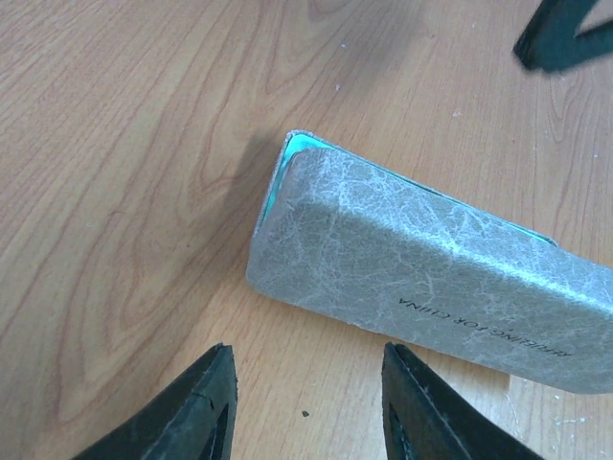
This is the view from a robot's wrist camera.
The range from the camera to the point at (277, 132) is 19.1 cm.
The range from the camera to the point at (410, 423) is 7.2 cm.
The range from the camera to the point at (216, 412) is 8.1 cm.
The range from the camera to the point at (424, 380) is 7.1 cm.
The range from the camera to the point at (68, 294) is 13.4 cm.
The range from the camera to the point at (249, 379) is 14.4 cm.
